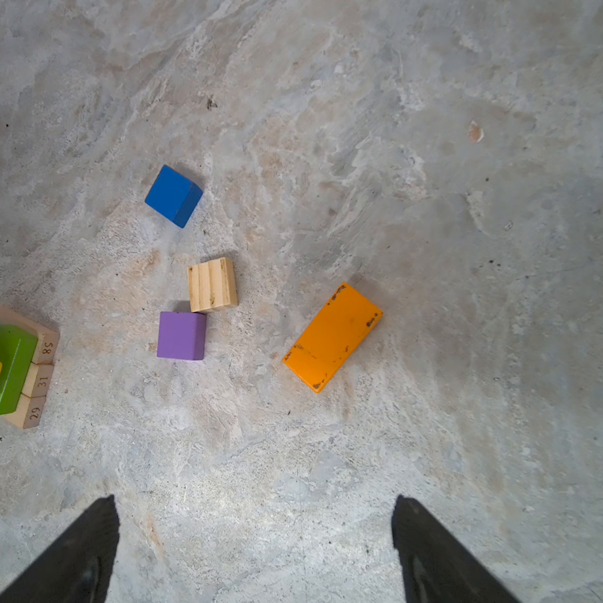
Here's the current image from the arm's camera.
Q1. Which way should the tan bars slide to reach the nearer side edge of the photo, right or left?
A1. Left.

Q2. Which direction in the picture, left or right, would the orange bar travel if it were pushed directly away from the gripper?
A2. Right.

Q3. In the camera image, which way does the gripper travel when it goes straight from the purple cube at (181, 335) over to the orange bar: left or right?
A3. Right.

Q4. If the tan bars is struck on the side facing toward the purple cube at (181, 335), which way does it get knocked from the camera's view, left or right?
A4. Left.

